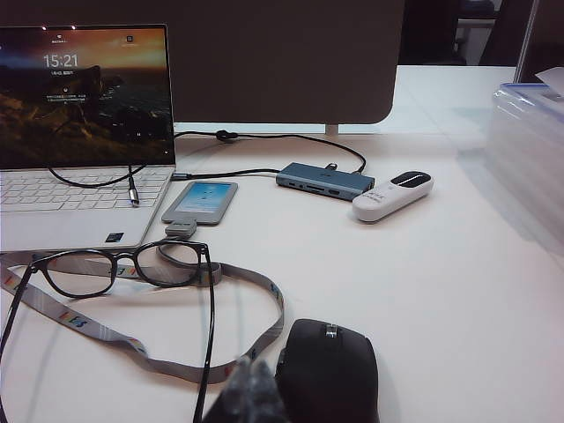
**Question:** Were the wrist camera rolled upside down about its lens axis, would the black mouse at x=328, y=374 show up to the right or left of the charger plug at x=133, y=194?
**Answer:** left

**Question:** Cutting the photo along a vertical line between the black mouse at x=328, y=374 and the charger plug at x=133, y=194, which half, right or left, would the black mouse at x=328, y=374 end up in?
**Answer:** right

